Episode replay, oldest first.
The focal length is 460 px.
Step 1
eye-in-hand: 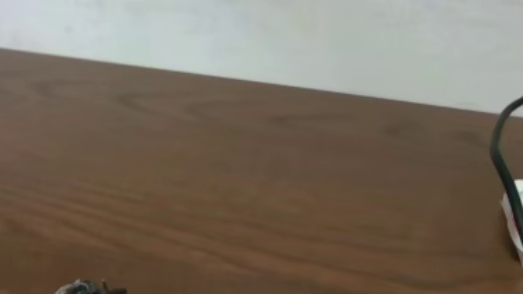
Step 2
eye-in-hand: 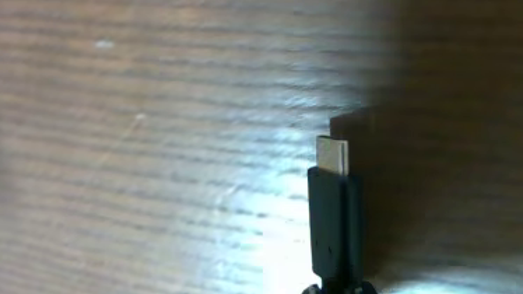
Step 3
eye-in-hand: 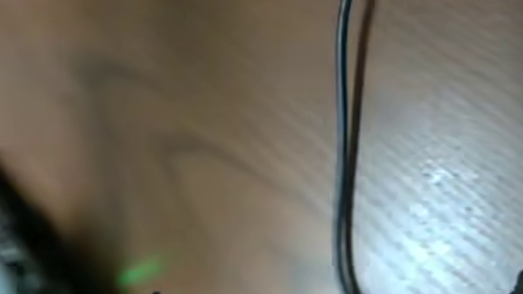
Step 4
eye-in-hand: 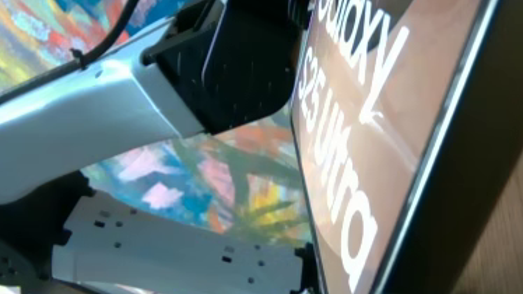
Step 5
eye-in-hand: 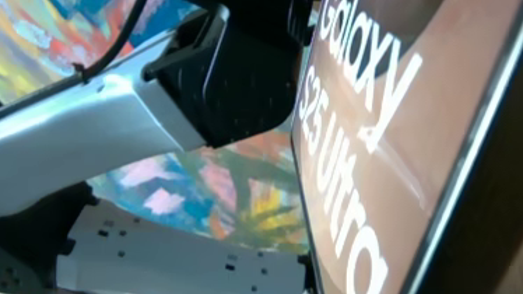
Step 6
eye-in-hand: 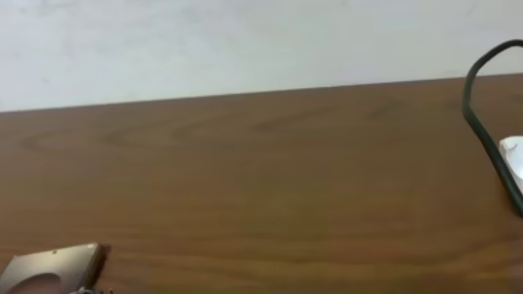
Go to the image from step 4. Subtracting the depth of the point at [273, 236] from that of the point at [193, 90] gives -118.0cm.
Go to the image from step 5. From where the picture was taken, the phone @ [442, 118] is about 4.1cm away.
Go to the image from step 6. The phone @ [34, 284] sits 36.0cm from the camera.
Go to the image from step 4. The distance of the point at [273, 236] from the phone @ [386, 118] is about 139.5cm.
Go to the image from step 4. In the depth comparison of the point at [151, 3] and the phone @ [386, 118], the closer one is the phone @ [386, 118].
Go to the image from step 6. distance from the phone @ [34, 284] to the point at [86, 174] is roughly 17.2cm
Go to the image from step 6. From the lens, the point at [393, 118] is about 50.3cm away.
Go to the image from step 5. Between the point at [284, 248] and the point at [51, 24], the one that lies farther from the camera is the point at [284, 248].
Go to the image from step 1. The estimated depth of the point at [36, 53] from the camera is 73.1cm.
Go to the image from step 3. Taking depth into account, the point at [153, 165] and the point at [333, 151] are 14.2cm apart.
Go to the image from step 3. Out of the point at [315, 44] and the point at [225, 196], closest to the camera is the point at [315, 44].
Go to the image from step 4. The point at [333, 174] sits 6.9cm from the camera.
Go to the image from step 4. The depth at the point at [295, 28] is 21.4cm.
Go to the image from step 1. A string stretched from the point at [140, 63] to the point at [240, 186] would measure 33.3cm.
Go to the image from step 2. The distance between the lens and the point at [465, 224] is 8.6cm.
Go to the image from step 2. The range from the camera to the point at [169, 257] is 11.7cm.
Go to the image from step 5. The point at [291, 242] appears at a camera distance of 140.2cm.
